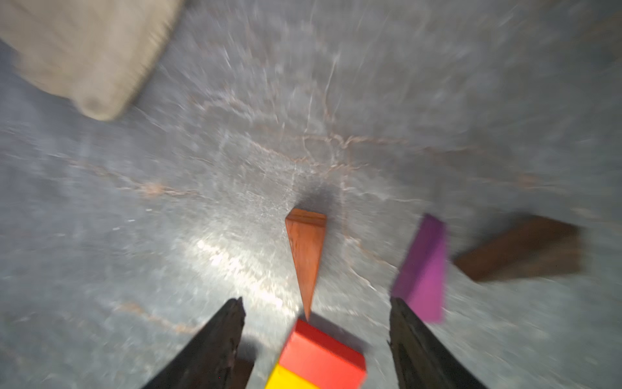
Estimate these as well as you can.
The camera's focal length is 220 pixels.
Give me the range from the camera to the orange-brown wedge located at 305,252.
13.4 cm
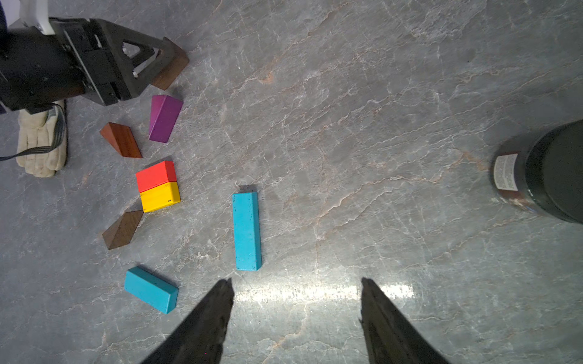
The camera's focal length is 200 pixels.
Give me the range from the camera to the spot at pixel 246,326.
26.9 cm
